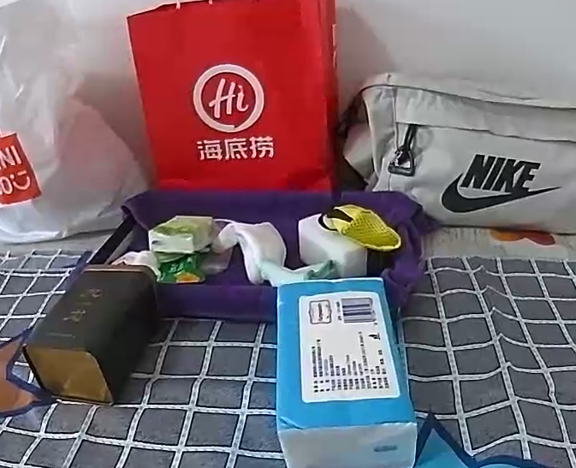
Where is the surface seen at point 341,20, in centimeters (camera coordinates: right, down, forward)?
(6.7, -28.9, 66.6)

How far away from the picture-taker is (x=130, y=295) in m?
0.44

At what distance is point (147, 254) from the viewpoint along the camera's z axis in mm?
544

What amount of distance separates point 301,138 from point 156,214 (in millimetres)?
206

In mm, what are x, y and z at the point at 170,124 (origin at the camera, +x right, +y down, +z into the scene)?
(-145, -140, 641)

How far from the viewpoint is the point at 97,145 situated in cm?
62.7

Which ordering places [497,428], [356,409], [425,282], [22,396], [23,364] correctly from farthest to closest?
[425,282], [23,364], [22,396], [497,428], [356,409]

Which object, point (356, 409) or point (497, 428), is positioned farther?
point (497, 428)

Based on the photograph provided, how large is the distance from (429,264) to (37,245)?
502mm

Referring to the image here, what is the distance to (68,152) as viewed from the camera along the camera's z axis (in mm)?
592

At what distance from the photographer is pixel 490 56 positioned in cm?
66.2

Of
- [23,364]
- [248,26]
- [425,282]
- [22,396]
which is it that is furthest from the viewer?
[248,26]

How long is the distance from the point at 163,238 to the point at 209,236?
56 mm

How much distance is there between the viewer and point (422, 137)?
0.60m

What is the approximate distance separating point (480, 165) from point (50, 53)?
20.12 inches

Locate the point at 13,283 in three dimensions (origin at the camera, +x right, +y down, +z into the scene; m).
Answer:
(-0.339, 0.047, 0.588)

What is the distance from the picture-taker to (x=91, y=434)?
0.38 meters

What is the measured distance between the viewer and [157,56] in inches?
23.53

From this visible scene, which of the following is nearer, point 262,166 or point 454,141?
point 454,141

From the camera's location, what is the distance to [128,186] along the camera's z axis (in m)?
0.67

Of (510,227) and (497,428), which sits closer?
(497,428)

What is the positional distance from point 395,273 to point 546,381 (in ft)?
0.52
